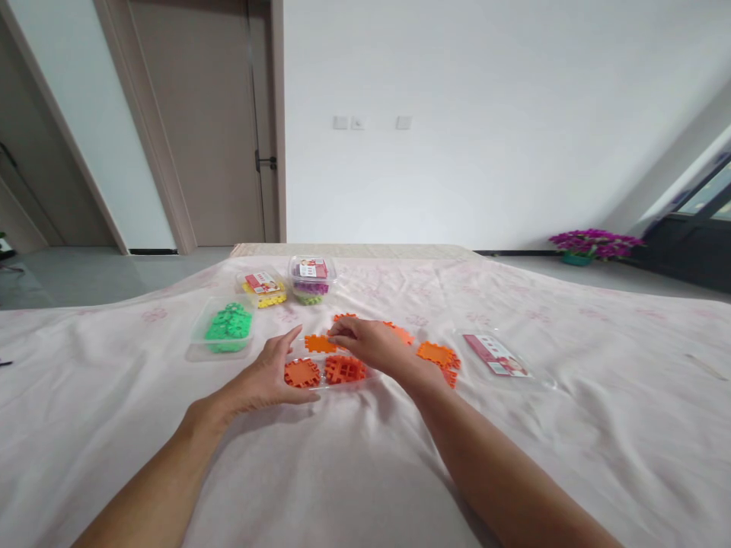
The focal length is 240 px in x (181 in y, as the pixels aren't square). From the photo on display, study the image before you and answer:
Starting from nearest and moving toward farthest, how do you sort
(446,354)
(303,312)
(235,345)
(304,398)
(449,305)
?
(304,398), (235,345), (446,354), (303,312), (449,305)

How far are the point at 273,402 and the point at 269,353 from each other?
79 millimetres

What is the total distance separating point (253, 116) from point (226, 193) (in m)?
0.693

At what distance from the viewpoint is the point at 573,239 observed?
8.345ft

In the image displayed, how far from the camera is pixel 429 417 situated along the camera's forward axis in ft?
0.956

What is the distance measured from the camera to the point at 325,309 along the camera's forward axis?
561 millimetres

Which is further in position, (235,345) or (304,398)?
(235,345)

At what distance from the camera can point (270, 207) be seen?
6.137 feet

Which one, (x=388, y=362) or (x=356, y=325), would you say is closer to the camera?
(x=388, y=362)

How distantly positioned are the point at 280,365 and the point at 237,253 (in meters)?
0.687

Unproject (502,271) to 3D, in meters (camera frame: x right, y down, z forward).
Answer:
(0.448, -0.014, 0.967)

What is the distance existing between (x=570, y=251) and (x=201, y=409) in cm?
305.0

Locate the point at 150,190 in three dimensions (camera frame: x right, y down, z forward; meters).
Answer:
(-1.521, -0.800, 1.362)

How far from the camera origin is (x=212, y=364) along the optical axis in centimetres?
35.2

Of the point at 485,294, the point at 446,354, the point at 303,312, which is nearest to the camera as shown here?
the point at 446,354

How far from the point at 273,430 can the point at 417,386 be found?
20.3 centimetres

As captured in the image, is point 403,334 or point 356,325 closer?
point 356,325

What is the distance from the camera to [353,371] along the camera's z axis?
385 millimetres

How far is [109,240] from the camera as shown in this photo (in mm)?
1605

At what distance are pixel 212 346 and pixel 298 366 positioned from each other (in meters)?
0.170

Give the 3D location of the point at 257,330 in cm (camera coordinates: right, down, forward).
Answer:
(-22.3, 15.6, 45.6)

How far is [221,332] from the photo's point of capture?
398mm

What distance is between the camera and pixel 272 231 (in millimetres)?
2025
